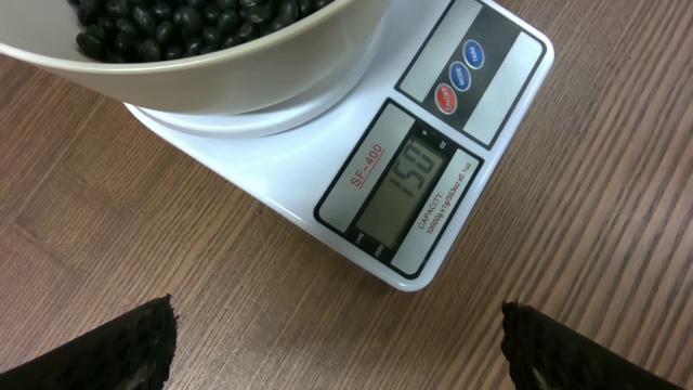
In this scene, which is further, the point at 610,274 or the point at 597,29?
the point at 597,29

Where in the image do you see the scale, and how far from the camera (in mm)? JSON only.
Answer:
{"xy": [488, 88], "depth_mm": 175}

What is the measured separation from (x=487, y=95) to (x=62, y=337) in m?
0.24

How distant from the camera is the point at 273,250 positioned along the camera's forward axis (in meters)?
0.18

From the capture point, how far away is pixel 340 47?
0.11 meters

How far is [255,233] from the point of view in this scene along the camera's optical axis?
17.9cm

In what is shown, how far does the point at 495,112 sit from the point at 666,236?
0.363 ft

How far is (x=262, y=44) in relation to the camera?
8.3 cm

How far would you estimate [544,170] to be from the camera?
0.18 m

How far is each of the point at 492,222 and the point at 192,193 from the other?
0.16 meters

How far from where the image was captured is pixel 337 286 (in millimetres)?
174

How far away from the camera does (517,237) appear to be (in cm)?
17.8

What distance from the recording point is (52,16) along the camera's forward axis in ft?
0.45

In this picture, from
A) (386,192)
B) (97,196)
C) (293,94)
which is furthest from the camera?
(97,196)

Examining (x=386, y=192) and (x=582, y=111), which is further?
(x=582, y=111)

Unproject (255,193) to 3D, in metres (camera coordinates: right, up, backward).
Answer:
(-0.042, 0.001, -0.161)

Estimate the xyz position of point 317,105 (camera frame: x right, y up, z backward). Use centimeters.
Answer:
(-1.3, 4.0, -15.7)

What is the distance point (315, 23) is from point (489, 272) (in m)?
0.14
